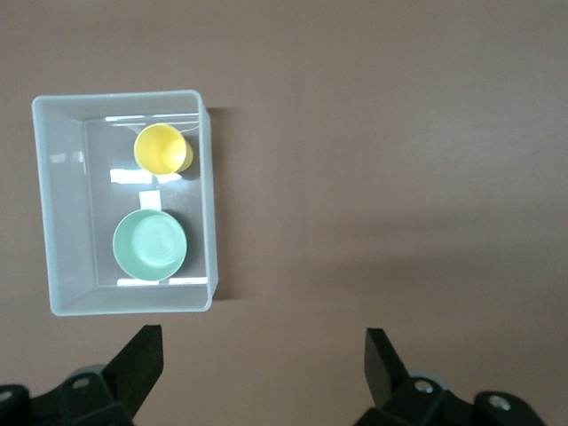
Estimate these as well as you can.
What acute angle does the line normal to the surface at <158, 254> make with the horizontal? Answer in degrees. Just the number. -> 89
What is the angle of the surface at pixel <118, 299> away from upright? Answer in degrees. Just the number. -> 3
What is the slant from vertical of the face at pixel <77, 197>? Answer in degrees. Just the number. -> 3
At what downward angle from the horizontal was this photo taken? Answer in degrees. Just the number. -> 86
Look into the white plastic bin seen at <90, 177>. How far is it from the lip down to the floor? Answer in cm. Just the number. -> 10
